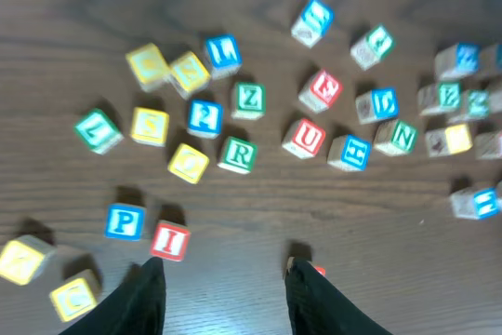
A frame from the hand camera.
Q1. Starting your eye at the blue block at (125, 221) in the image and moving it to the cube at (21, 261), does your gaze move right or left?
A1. left

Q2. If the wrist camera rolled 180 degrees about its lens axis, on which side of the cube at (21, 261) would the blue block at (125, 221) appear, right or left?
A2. left

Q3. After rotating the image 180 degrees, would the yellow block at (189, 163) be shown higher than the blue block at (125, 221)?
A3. no

